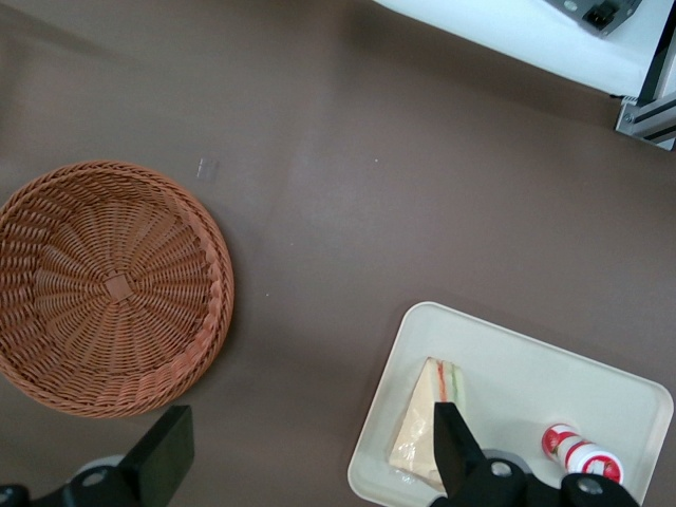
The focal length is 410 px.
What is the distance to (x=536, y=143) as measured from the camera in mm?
542

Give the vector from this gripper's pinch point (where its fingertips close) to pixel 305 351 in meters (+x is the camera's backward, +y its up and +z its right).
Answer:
(-0.365, -0.066, -0.034)

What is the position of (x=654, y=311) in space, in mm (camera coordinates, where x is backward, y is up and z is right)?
(-544, -69, 419)

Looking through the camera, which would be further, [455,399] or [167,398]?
[455,399]

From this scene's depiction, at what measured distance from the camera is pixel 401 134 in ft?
1.761

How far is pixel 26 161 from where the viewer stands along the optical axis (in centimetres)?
51.9

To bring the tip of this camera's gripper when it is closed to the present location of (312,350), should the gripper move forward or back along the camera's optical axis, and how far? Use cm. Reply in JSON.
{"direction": "forward", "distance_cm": 36.5}

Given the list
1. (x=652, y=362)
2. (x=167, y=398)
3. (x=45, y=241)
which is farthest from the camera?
(x=652, y=362)

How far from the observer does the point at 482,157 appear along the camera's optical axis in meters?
0.540

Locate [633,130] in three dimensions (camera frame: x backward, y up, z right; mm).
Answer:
(-536, 170, 384)

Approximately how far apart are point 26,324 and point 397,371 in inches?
18.14

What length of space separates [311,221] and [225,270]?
0.420 feet

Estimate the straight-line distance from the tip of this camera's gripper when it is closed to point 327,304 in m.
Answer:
0.367

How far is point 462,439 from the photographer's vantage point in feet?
0.384

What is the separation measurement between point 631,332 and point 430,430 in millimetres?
299

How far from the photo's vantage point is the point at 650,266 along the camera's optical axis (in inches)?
21.46

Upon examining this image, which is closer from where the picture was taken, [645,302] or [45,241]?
[45,241]

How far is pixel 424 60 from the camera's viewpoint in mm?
539

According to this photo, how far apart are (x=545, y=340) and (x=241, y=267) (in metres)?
0.410

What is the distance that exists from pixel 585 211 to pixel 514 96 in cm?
18.0

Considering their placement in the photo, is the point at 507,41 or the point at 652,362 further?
the point at 652,362

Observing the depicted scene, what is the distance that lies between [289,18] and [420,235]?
0.331 m

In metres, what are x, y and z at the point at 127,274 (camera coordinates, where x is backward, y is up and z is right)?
(-0.510, -0.018, -0.268)

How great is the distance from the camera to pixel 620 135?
0.546 meters

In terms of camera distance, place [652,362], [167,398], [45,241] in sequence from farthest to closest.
[652,362], [45,241], [167,398]

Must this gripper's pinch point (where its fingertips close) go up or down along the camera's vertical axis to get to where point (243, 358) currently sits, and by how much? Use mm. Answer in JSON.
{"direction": "down", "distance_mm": 74}

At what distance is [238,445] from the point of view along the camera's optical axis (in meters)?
0.523
